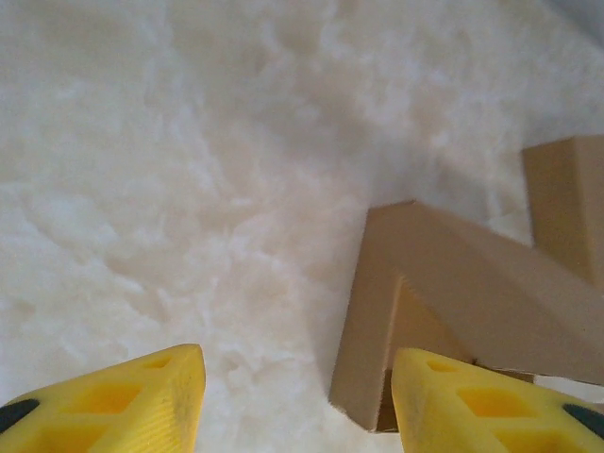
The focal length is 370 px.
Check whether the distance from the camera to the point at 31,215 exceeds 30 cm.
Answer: no
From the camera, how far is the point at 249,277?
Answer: ~25.3 cm
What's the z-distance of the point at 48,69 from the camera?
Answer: ~20.9 cm
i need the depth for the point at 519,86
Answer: ~38.8 cm
